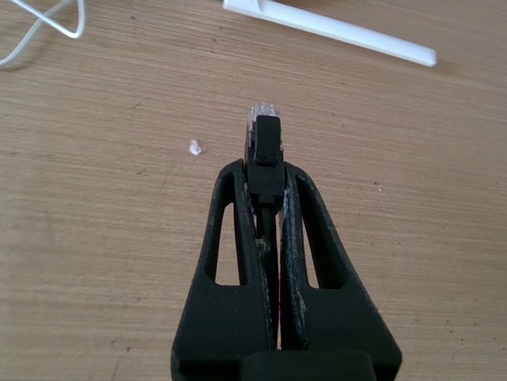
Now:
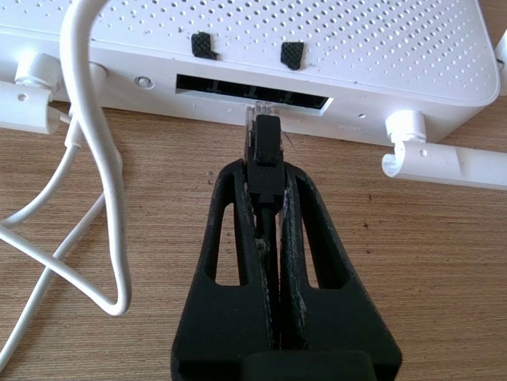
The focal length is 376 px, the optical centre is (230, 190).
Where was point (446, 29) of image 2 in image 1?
out of view
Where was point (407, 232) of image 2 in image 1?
[235, 45]
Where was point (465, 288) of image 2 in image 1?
[260, 75]
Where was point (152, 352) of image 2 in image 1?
[86, 69]
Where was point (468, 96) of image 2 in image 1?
out of view
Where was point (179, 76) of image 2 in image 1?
out of view
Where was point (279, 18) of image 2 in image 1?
out of view
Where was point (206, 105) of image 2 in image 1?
out of view
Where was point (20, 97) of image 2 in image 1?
out of view
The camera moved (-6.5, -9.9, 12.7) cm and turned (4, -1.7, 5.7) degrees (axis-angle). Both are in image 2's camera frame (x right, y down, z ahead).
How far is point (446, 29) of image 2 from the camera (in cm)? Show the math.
In image 1: out of view, so can't triangulate
Estimated depth ~ 13.4 cm
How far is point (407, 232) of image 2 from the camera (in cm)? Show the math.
In image 1: (235, 45)
Lens distortion: small
Corrected for the turn = (235, 45) rotated by (-4, 1.7, -5.7) degrees = (233, 74)
Shift in x = 233 - 407 = -174 px
Pixels from centre = 233 - 230 = 3 px
Depth = (focal length * move right - pixels from centre * move ahead) / shift = (376 * (-6.5) - 3 * 12.7) / (-174) = (-2444 - 38.1) / (-174) = -2482.1 / (-174) = 14.3 cm
